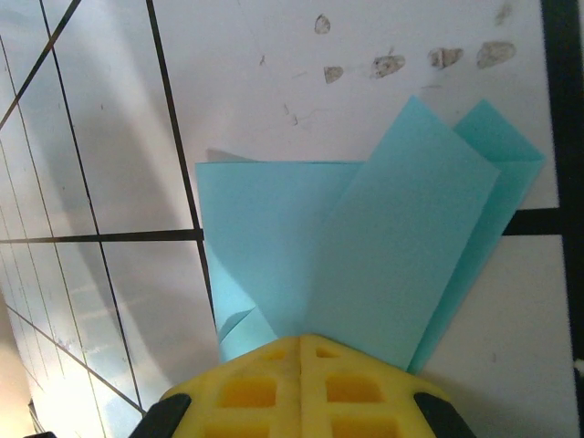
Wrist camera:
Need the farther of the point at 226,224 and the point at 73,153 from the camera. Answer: point at 73,153
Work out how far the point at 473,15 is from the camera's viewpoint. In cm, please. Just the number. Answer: 5.3
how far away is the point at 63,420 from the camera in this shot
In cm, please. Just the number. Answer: 40.2
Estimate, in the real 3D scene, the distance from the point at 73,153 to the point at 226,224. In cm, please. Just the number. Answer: 13.5
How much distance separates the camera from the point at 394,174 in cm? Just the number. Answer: 6.6
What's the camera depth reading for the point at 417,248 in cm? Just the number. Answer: 6.6
